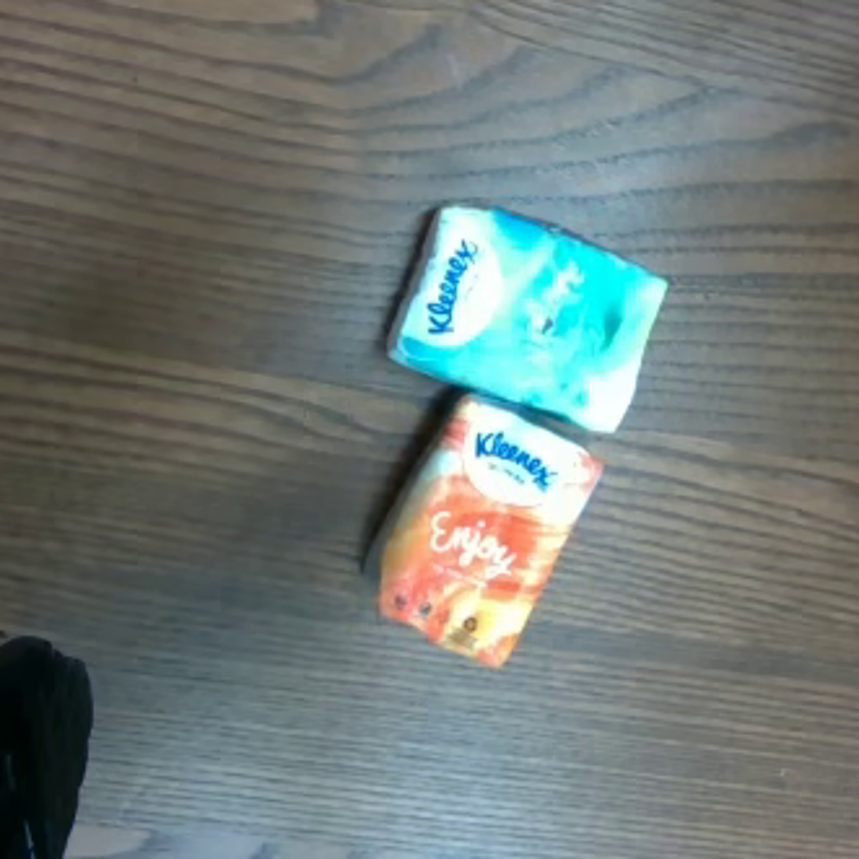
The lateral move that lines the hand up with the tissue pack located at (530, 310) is 1.8 centimetres right.
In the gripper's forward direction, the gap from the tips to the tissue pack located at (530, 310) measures 17.2 centimetres.
